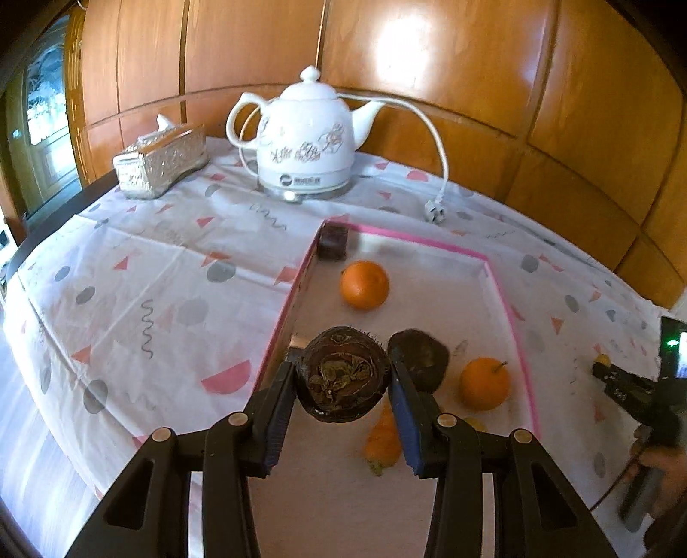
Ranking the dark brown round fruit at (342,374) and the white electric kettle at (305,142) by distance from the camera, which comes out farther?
The white electric kettle.
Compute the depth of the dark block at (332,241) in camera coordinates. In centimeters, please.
24.2 cm.
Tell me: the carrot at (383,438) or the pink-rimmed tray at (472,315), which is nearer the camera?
The carrot.
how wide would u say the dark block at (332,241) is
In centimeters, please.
3.1 cm.
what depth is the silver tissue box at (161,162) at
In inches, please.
13.0 in.
